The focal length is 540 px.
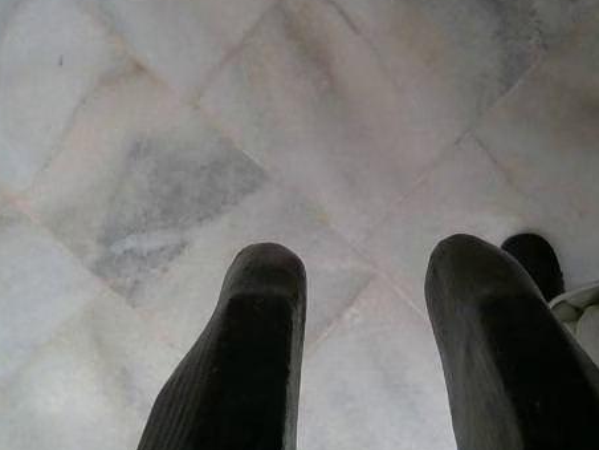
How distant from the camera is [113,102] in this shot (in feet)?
2.385

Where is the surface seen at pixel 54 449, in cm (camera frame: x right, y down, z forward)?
(-34.0, 31.3, 76.2)

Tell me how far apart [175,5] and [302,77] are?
19.4 cm

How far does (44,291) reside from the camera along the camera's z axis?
75.7cm

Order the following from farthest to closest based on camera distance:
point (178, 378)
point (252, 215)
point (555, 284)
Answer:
1. point (252, 215)
2. point (555, 284)
3. point (178, 378)

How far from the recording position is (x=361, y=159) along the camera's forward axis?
660 mm

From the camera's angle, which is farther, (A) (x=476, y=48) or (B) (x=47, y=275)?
(B) (x=47, y=275)

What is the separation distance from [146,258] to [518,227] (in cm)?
47.4

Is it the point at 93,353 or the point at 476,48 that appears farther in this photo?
the point at 93,353

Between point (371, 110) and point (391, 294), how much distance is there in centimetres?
22.6

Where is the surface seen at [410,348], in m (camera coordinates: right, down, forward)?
(0.136, 0.151, 0.652)

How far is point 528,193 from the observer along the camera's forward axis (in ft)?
2.042

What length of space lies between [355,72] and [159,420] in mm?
637

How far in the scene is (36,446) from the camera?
767mm

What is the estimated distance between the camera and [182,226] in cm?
71.0

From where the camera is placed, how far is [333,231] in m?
0.668

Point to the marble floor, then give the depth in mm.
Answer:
[168, 114], 710 mm

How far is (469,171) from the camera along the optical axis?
635mm
